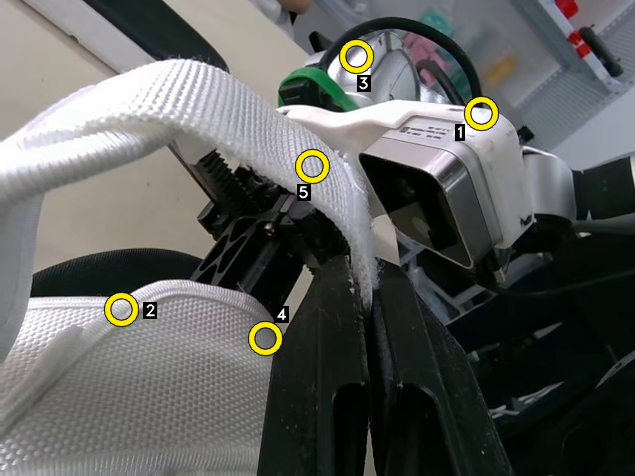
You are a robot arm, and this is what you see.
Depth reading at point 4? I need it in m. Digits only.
0.117

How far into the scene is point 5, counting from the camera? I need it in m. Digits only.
0.081

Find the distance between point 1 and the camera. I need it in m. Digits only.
0.106

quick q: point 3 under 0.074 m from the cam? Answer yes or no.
no

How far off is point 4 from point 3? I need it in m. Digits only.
0.134

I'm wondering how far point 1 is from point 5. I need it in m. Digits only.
0.056

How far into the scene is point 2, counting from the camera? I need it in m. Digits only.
0.095

